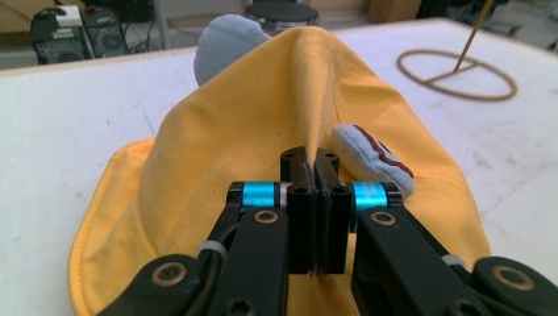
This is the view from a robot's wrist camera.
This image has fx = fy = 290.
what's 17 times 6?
17 times 6 is 102.
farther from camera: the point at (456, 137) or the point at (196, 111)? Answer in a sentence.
In terms of distance to the camera, between the point at (456, 137) and the point at (196, 111) the larger belongs to the point at (456, 137).
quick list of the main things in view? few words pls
Black gripper, yellow cloth item, grey-blue stuffed pieces, wire stand, white table
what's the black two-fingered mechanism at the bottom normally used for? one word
Gripping
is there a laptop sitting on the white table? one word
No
